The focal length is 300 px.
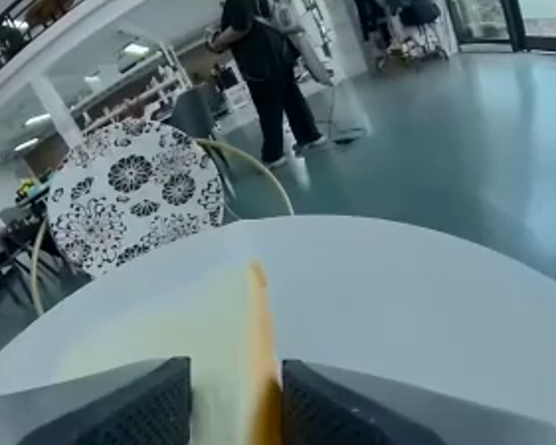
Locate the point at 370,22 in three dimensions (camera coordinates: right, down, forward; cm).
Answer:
(113.4, -227.0, 304.7)

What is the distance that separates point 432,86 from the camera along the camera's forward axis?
8.079 feet

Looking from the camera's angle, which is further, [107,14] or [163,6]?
[163,6]

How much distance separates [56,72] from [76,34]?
2.391 ft

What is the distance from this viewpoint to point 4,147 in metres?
3.794

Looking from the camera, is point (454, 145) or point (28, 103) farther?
point (28, 103)

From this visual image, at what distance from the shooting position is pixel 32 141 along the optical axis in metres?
3.924

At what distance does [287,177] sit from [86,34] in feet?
11.895

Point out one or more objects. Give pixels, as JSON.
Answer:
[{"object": "bread", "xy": [228, 392]}]

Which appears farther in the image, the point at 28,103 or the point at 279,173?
the point at 28,103

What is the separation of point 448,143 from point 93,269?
1.848 m

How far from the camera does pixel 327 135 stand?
2444 mm

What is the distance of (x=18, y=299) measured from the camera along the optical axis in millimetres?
2033

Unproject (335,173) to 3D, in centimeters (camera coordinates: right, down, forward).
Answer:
(35.9, -30.5, 185.2)

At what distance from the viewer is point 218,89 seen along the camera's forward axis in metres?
4.865

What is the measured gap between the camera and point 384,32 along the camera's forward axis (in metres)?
3.159

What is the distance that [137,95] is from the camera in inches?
155.32

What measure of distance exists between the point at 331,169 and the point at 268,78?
2.408 ft
